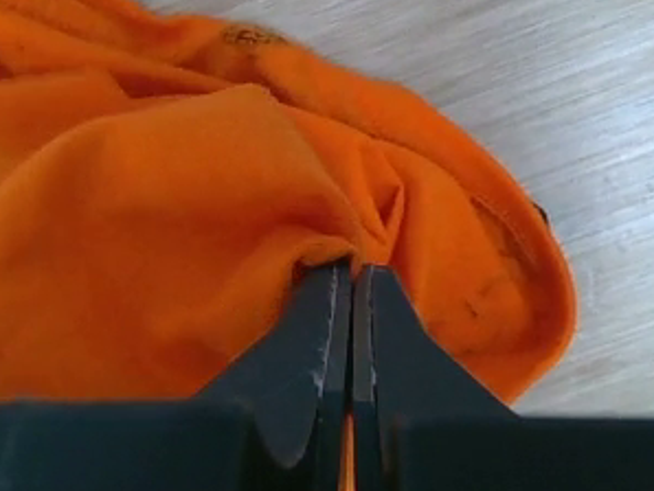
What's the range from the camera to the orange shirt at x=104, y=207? Approximately 186 mm.
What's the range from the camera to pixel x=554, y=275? Approximately 246 mm.
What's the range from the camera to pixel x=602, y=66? Approximately 251 mm.
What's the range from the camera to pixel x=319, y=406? Approximately 85 mm.
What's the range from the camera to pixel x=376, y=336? Approximately 108 mm.
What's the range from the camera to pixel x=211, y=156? Approximately 187 mm.
